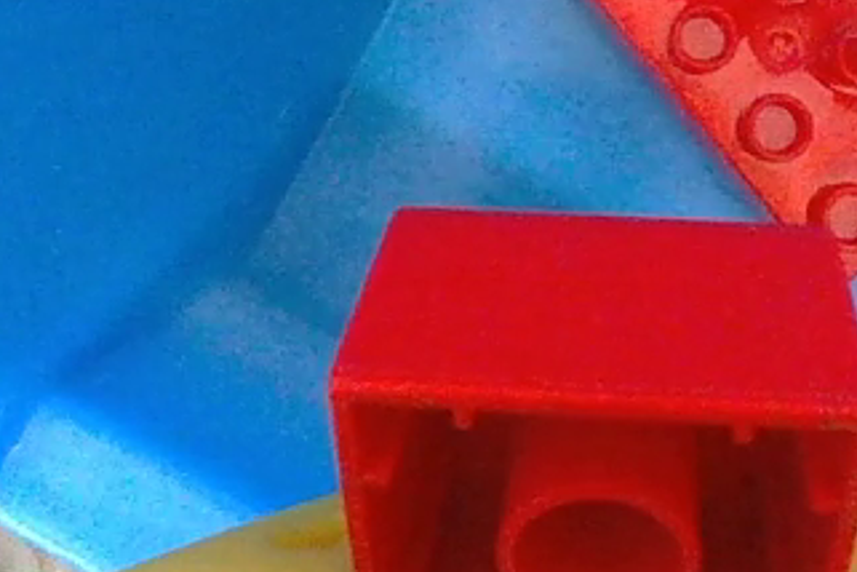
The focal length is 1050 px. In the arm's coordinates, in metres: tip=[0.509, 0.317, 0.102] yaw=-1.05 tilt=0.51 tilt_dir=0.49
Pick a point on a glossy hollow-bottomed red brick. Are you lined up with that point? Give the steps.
Glossy hollow-bottomed red brick: at (607, 375)
Where the gripper would land: (589, 527)
Error right in the picture ≈ 0.001 m
Error up in the picture ≈ 0.019 m
Picture right, in the arm's axes = (cos(yaw), sin(yaw)) = (cos(-1.05), sin(-1.05)) = (0.498, -0.867)
Picture up, in the arm's axes = (-sin(yaw), cos(yaw)) = (0.867, 0.498)
Move = error right × picture right + error up × picture up = 0.001 × (0.498, -0.867) + 0.019 × (0.867, 0.498) = (0.017, 0.009) m
Target = tip + move = (0.509, 0.317) + (0.017, 0.009) = (0.526, 0.326) m
Distance to move = √(0.017² + 0.009²) = 0.019 m
Lined up (within 0.02 m)? 0.019 < 0.02, so yes
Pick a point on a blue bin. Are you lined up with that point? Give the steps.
Blue bin: at (124, 25)
Where the gripper would land: (589, 527)
Error right in the picture ≈ -0.039 m
Error up in the picture ≈ 0.044 m
Picture right, in the arm's axes = (cos(yaw), sin(yaw)) = (cos(-1.05), sin(-1.05)) = (0.498, -0.867)
Picture up, in the arm's axes = (-sin(yaw), cos(yaw)) = (0.867, 0.498)
Move = error right × picture right + error up × picture up = -0.039 × (0.498, -0.867) + 0.044 × (0.867, 0.498) = (0.019, 0.056) m
Target = tip + move = (0.509, 0.317) + (0.019, 0.056) = (0.528, 0.373) m
Distance to move = √(0.019² + 0.056²) = 0.059 m
Lined up (within 0.02 m)? 0.059 ≥ 0.02, so no
